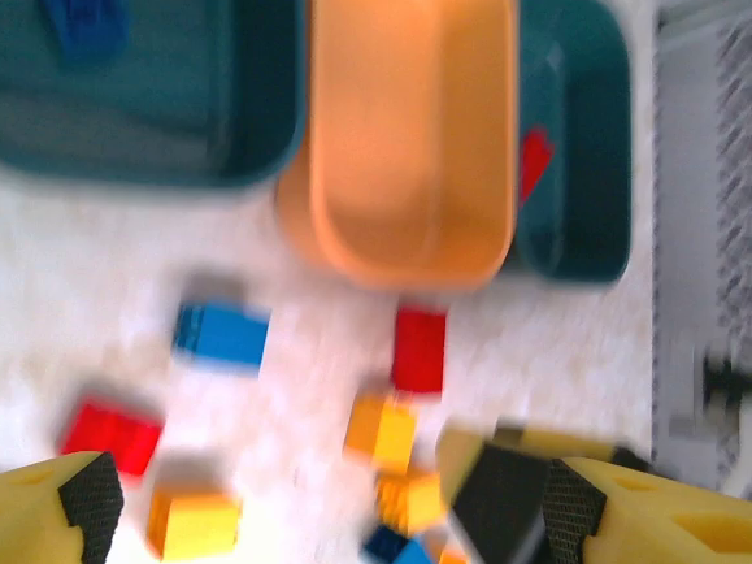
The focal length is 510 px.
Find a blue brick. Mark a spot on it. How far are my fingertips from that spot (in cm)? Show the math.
Where the fingertips would meet: at (332, 480), depth: about 9.4 cm
Blue brick: at (83, 14), depth: about 23.9 cm
Ahead = object depth - fingertip depth = 23.9 - 9.4 = 14.5 cm
Right of the fingertips: about -11.6 cm
Down from the fingertips: about -16.6 cm
Total distance = sqrt(ahead^2 + right^2 + down^2) = sqrt(14.5^2 + (-11.6)^2 + (-16.6)^2) = 24.9 cm
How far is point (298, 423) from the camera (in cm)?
33.1
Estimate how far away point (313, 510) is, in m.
0.338
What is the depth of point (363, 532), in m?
0.361
